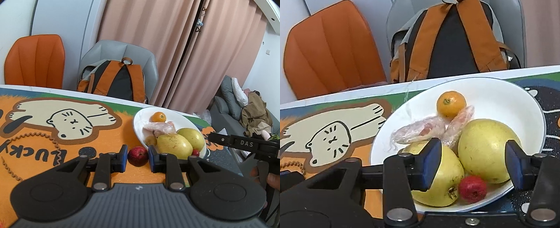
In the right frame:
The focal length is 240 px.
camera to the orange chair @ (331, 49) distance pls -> The distance between the lens and the orange chair @ (331, 49) is 106.6 cm.
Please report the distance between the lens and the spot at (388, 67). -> From the look of it, the spot at (388, 67) is 110.7 cm from the camera.
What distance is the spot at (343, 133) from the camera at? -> From where the picture was taken, the spot at (343, 133) is about 43.0 cm away.
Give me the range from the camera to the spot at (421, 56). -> The spot at (421, 56) sits 66.1 cm from the camera.
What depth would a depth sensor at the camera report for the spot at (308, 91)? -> From where the picture was taken, the spot at (308, 91) is about 107.8 cm away.
